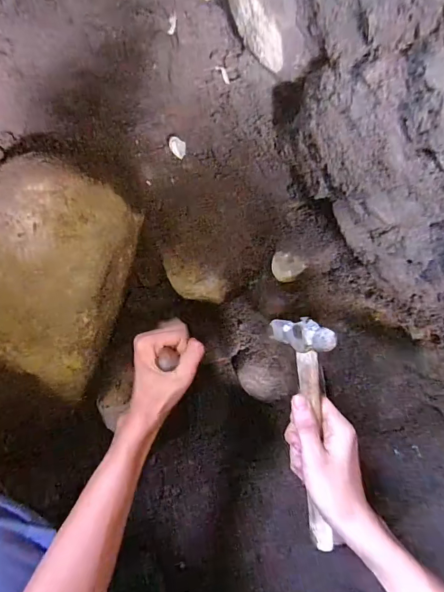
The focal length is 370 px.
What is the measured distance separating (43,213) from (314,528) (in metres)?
0.472

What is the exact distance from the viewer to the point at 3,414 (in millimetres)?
531

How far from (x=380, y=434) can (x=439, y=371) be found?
155mm

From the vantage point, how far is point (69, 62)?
447 millimetres

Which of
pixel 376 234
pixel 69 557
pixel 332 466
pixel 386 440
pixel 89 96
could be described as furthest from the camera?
pixel 386 440

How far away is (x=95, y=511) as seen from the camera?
12.75 inches

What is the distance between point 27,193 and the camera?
0.419 meters

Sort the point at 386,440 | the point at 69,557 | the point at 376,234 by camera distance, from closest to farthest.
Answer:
the point at 69,557 → the point at 376,234 → the point at 386,440

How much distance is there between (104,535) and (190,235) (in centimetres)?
36.9

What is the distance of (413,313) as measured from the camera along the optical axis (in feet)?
1.657

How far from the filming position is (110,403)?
563mm

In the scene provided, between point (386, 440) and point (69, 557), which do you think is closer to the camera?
point (69, 557)

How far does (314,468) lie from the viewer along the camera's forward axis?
1.161 ft

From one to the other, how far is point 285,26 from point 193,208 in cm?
23.6

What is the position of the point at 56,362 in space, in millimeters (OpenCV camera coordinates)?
(-236, 95, 505)

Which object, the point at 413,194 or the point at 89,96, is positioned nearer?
the point at 413,194

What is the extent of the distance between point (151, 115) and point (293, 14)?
243mm

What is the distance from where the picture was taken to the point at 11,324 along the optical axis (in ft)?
1.564

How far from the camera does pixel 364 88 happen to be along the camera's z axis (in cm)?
32.7

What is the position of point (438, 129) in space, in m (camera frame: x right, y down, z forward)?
(0.164, -0.127, 0.299)

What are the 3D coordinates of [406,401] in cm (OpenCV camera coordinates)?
(27.7, 16.1, 57.3)

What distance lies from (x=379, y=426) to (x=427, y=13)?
21.21 inches
